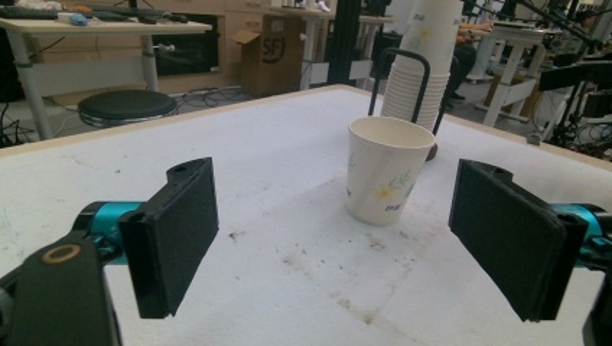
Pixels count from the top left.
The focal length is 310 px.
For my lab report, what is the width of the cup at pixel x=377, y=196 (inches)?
roughly 2.2 inches
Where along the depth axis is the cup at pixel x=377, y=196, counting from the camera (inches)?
roughly 10.4 inches
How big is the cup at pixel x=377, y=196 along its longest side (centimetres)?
roughly 9.8 centimetres
